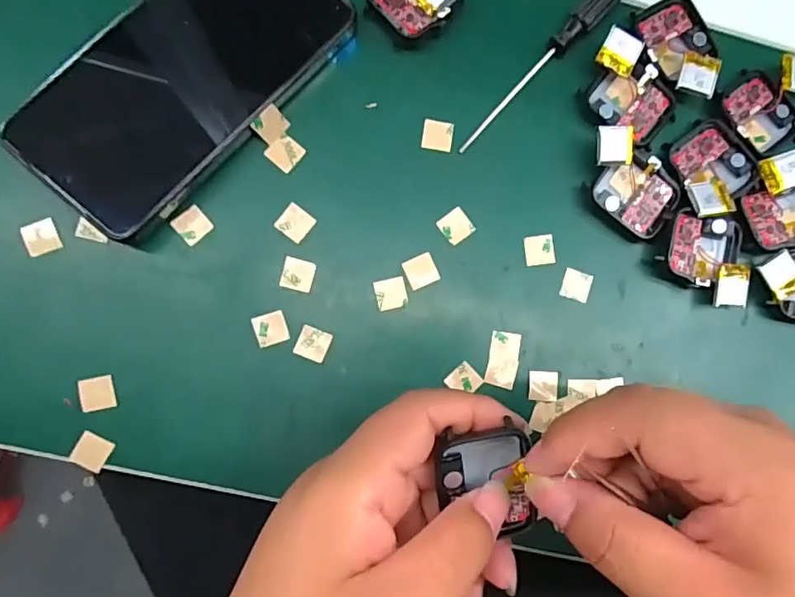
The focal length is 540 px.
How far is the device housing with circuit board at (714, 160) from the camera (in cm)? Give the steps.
Opposite edges: (684, 135), (740, 196)
Real size: about 4.4 cm
Size in the image = sqrt((740 - 684)^2 + (196 - 135)^2) = 83 px
Depth = focal length * real size / size in the image = 540 * 4.4 / 83 = 28.6 cm
